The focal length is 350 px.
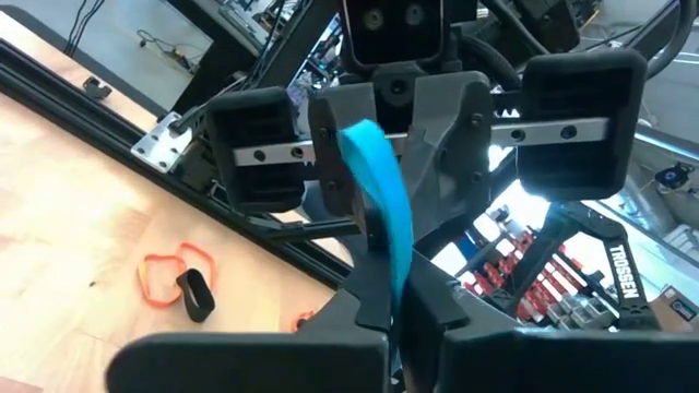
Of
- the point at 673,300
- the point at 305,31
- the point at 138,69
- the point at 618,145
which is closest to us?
the point at 618,145

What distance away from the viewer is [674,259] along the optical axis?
3.920 metres

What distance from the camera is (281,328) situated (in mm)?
437

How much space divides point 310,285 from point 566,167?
452 mm

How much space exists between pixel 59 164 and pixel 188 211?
0.146 m

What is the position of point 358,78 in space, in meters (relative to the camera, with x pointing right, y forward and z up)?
(0.003, 0.171, 0.059)

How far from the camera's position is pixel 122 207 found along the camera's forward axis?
39.2 cm

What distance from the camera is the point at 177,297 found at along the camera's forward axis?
14.01 inches

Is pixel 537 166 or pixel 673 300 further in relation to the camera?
pixel 673 300

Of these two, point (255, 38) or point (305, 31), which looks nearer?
point (305, 31)

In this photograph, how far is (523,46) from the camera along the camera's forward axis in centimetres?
20.4

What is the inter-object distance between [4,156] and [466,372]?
453 mm

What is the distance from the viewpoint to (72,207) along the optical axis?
1.134 feet

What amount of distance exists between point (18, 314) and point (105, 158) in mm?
232

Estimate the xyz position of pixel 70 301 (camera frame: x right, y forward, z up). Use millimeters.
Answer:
(-227, 281, -82)

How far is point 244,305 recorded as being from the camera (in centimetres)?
42.0

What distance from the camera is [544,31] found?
0.203 meters
